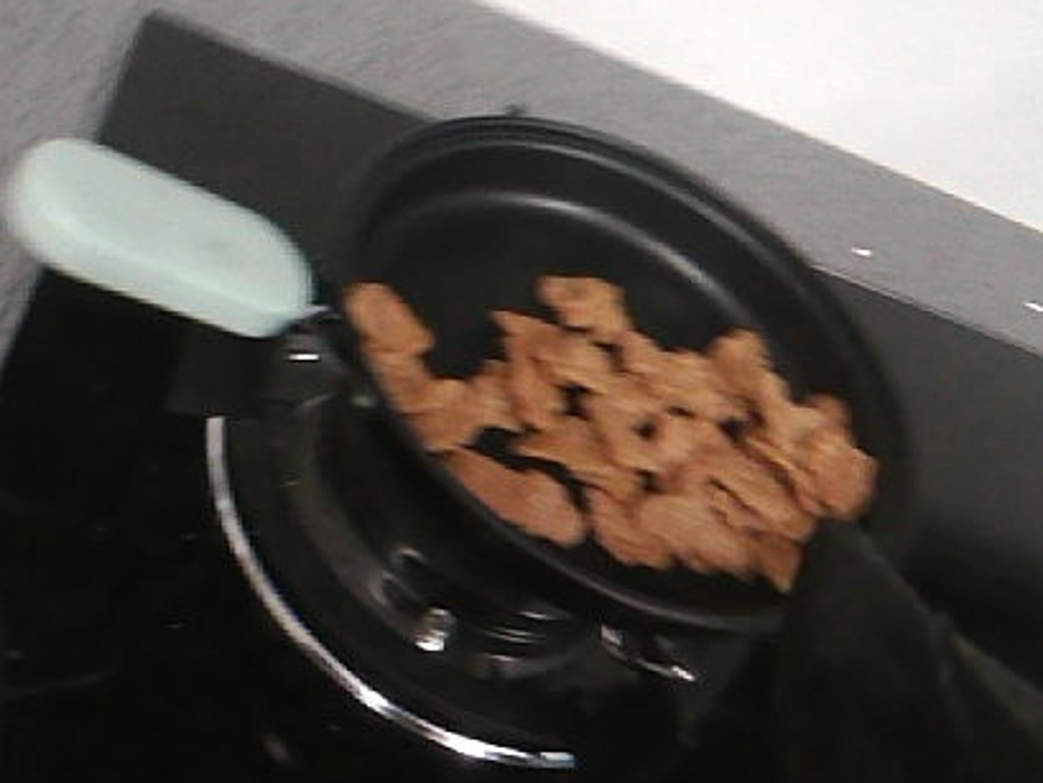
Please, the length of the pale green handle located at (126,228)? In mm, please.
The estimated length of the pale green handle located at (126,228) is 68mm.
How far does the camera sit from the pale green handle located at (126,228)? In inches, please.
The distance from the camera to the pale green handle located at (126,228) is 9.5in.
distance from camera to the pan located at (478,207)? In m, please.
The pan located at (478,207) sits 0.367m from the camera.
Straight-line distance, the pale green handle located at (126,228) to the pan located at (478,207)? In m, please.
The distance from the pale green handle located at (126,228) to the pan located at (478,207) is 0.146m.
